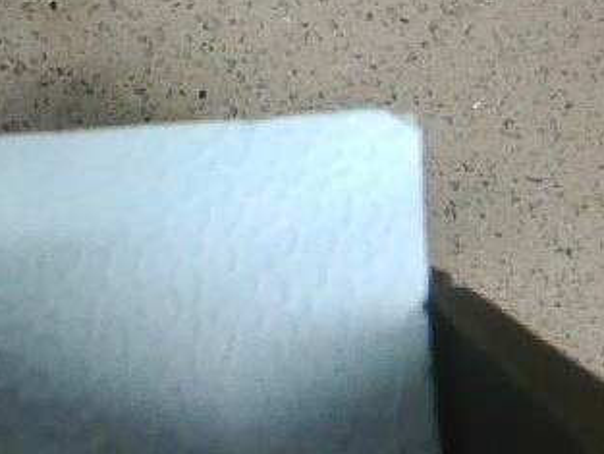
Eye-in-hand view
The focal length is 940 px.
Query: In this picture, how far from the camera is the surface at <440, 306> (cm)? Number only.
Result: 10.8
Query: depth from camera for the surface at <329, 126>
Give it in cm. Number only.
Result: 10.7
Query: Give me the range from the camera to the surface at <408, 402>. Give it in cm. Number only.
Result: 10.9
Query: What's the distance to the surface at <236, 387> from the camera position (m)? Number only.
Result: 0.105
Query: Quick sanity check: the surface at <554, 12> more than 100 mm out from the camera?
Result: Yes
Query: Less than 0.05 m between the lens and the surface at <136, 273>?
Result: No
